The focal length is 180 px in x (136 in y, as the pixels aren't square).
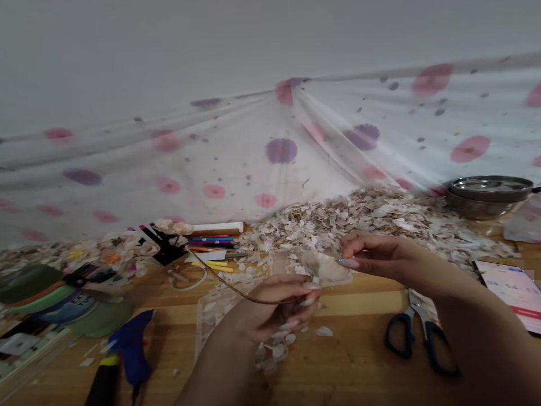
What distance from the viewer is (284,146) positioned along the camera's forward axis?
496mm

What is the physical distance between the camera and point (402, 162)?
505mm

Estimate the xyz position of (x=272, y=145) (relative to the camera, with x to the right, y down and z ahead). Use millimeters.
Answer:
(8, -214, 495)

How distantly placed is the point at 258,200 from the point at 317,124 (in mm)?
347

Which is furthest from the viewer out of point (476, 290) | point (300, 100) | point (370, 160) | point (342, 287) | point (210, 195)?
point (210, 195)

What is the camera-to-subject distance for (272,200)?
616mm

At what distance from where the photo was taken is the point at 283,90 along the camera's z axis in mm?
406

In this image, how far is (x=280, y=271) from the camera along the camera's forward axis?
17.70 inches

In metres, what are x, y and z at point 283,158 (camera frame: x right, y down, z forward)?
(0.040, -0.174, 0.520)

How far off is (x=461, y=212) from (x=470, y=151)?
0.237 m

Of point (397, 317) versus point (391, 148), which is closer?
point (397, 317)

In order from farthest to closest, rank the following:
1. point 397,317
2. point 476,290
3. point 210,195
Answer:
point 210,195 > point 397,317 > point 476,290

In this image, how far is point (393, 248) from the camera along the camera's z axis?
0.184 meters

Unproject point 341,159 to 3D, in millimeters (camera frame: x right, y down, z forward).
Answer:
(208, -166, 503)

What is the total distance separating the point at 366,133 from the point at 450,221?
40.1 centimetres

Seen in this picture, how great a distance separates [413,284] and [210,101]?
57.4 cm

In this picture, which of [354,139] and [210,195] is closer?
[354,139]

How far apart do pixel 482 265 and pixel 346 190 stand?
1.264 ft

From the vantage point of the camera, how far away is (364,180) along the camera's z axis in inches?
21.74

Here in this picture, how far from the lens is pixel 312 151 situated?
0.500m

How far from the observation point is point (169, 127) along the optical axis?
1.562 ft

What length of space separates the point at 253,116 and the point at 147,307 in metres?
0.681
